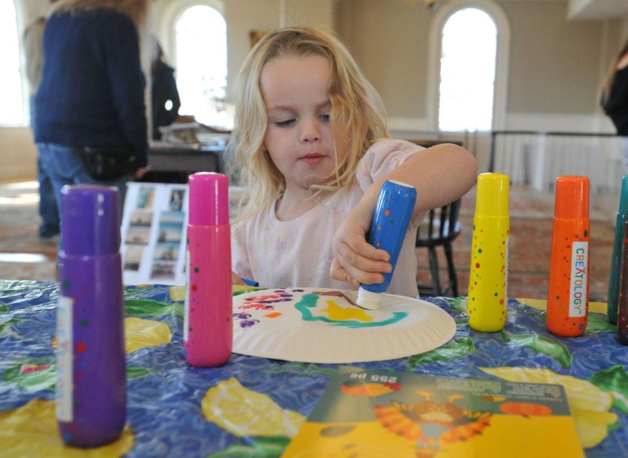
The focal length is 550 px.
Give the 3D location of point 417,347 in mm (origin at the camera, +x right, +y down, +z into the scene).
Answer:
(95, 109, 507)

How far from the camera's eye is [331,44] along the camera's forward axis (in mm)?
979

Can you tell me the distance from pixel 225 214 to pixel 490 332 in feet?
1.01

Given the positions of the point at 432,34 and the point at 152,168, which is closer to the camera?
the point at 152,168

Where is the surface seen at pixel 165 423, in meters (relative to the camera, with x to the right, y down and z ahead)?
(-0.10, 0.13, 0.37)

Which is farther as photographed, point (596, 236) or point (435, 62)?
point (435, 62)

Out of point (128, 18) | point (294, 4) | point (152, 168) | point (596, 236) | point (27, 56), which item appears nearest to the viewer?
point (128, 18)

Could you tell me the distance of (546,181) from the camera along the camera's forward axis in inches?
284

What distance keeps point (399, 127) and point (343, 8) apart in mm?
1721

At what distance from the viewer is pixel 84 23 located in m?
1.57

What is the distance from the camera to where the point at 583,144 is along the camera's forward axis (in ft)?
23.2

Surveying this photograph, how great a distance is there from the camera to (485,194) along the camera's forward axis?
21.1 inches

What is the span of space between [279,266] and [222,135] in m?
2.44

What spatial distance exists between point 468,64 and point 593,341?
7.59 meters

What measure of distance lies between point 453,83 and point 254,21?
2.82m

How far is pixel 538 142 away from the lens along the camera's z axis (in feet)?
24.0

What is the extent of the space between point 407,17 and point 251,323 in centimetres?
749

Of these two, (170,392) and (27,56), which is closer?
(170,392)

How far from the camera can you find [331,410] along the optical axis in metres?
0.38

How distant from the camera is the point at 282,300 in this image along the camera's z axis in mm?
649

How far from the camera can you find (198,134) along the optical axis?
126 inches

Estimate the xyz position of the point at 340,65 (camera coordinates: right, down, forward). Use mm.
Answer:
(46, -281, 954)

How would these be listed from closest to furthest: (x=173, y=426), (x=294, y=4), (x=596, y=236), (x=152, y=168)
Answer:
1. (x=173, y=426)
2. (x=152, y=168)
3. (x=596, y=236)
4. (x=294, y=4)
